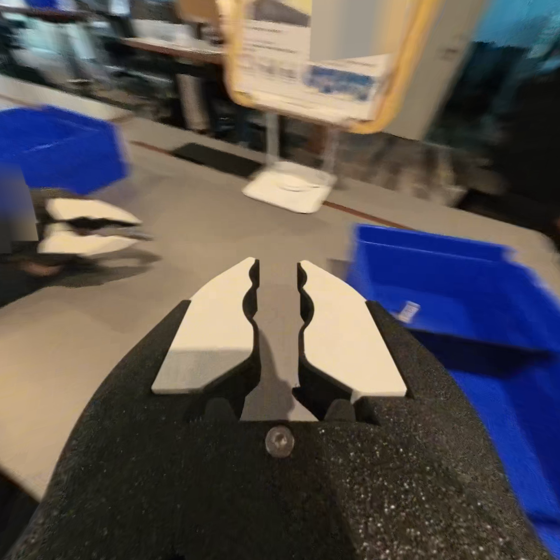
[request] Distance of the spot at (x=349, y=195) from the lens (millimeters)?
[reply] 586 mm
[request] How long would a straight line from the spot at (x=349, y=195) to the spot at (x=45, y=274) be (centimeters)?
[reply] 59.3 cm
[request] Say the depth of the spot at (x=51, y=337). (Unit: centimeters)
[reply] 28.3 cm
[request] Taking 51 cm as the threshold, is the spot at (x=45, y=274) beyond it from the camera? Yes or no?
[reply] no
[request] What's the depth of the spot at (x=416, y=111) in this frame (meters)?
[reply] 2.999 m
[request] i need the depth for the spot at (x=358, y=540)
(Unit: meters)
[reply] 0.037 m
